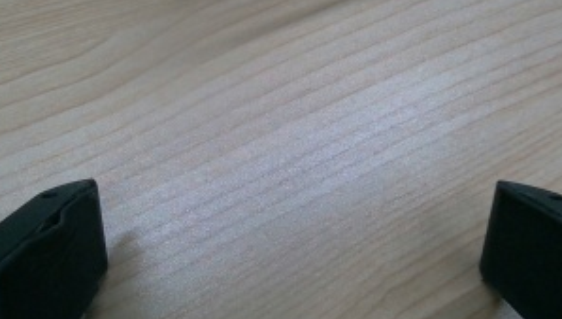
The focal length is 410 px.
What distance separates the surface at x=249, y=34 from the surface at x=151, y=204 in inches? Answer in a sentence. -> The straight-line distance between the surface at x=249, y=34 and the surface at x=151, y=204 is 2.5 in.
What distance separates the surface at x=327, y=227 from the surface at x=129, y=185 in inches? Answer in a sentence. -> The straight-line distance between the surface at x=327, y=227 and the surface at x=129, y=185 is 2.1 in.
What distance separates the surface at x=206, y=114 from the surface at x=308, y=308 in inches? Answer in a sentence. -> The straight-line distance between the surface at x=206, y=114 and the surface at x=308, y=308 is 2.4 in.
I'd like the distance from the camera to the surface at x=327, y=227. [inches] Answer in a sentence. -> The distance between the camera and the surface at x=327, y=227 comes out to 4.1 in.
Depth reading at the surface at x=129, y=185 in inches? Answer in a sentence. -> Looking through the camera, the surface at x=129, y=185 is about 4.1 in away.
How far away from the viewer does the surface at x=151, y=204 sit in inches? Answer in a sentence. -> The camera is separated from the surface at x=151, y=204 by 4.1 in.
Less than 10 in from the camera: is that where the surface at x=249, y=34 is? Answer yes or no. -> yes
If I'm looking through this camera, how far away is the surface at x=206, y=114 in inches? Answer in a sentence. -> The picture puts the surface at x=206, y=114 at a depth of 4.6 in.
